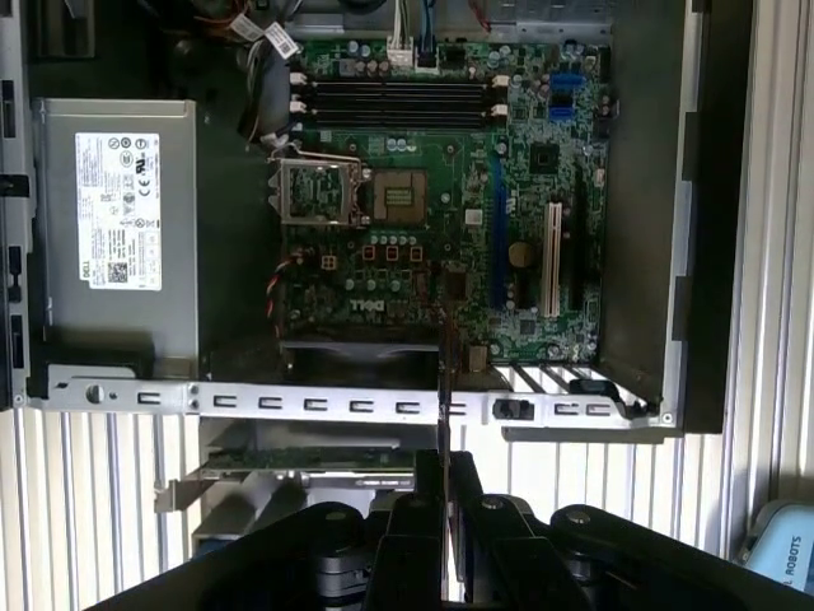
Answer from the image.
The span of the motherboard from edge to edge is 250 mm.
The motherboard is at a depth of 387 mm.
